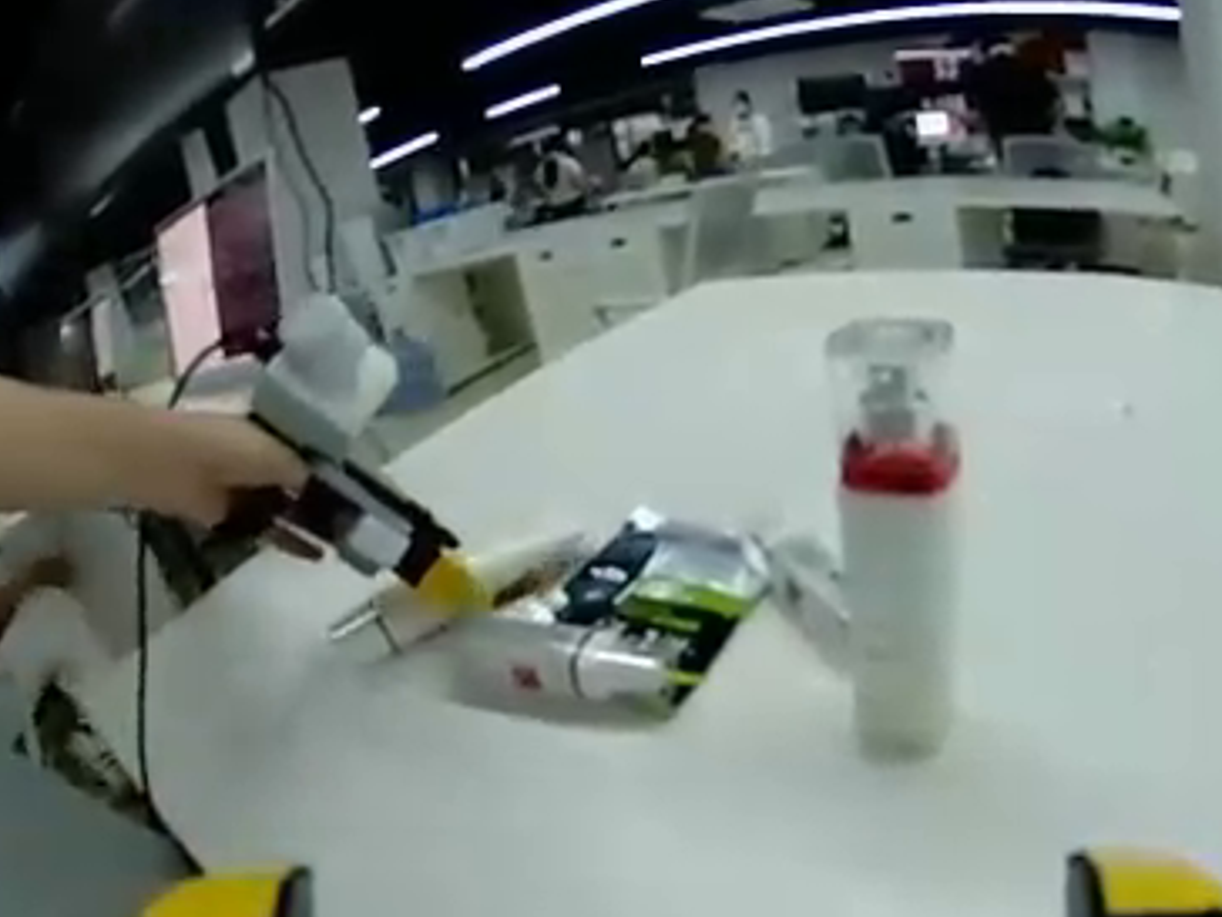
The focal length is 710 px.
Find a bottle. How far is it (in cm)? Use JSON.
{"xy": [901, 458], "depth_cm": 21.3}
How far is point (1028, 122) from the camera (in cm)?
314.8
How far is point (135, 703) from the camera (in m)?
0.41
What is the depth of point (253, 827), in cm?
29.3
